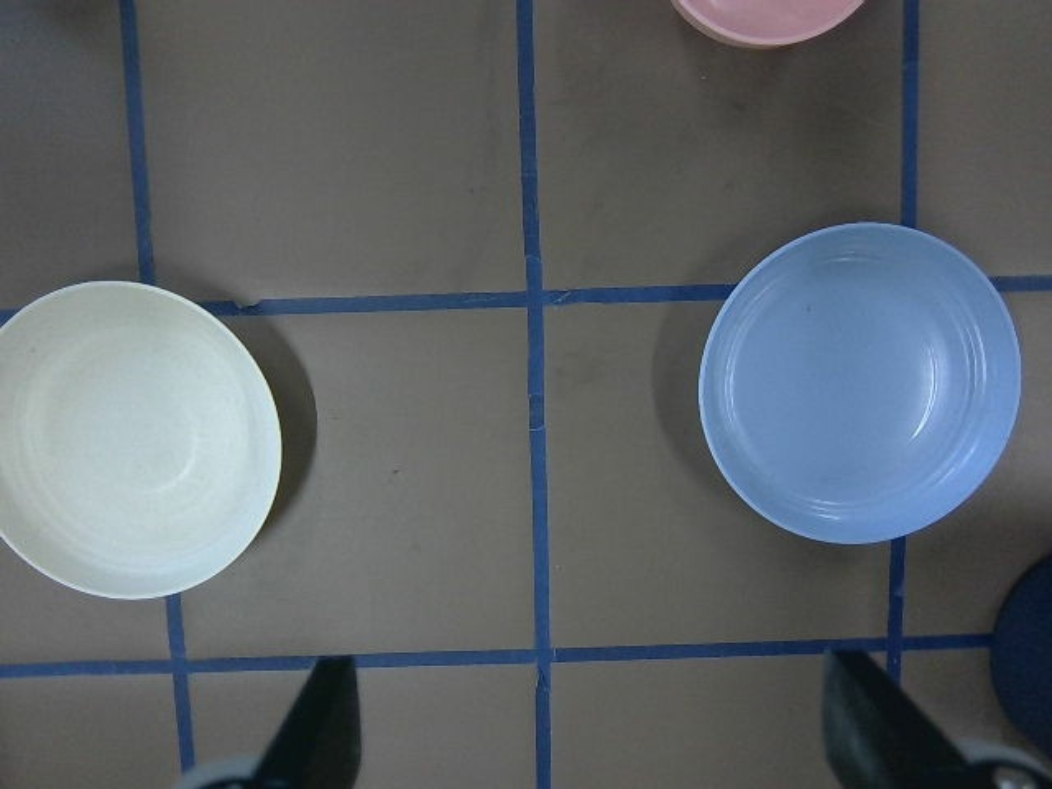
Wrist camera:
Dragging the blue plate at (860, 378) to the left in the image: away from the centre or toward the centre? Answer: toward the centre
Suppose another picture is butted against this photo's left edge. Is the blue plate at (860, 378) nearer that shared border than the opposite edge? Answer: no
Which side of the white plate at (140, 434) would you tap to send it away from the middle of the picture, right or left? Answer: right
